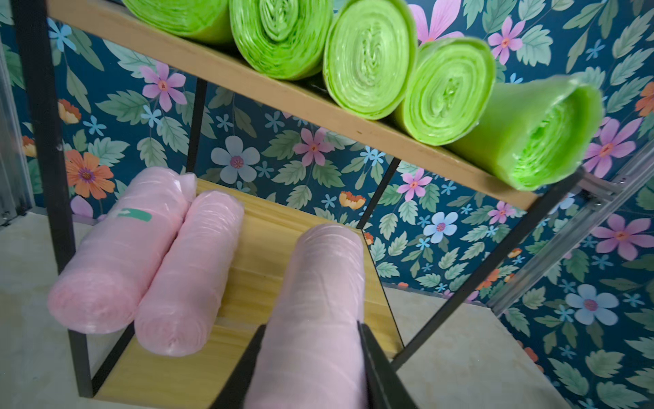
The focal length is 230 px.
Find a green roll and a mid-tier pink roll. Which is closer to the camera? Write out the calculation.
Green roll: at (371, 47), depth: about 11.2 cm
Mid-tier pink roll: at (180, 304), depth: about 13.6 cm
Compare the depths: 11.2 < 13.6
Answer: green roll
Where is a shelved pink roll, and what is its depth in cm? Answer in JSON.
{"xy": [98, 290], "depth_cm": 13.0}
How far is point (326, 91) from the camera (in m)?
0.15
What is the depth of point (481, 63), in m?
0.12
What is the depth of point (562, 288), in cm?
61.6
